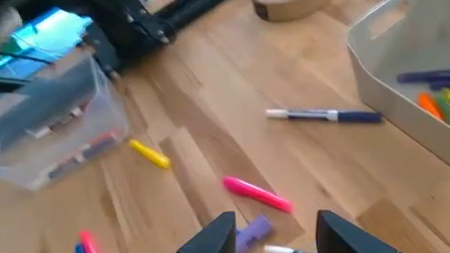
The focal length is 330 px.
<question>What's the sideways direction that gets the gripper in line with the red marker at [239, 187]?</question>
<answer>left</answer>
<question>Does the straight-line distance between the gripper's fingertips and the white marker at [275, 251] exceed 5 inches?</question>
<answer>yes</answer>
